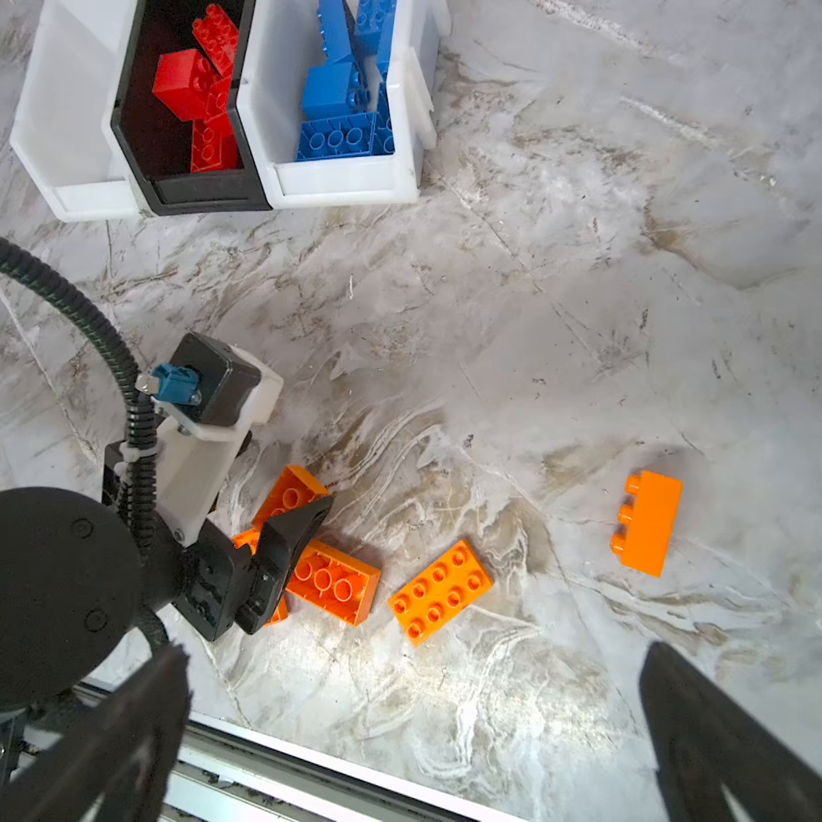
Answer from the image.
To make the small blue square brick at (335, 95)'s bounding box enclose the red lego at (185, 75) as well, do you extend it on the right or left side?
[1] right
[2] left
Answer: 2
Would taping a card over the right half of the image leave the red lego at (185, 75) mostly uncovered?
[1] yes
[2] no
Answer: 1
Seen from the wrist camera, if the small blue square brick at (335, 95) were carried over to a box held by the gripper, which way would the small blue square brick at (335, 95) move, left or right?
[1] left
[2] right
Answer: 2
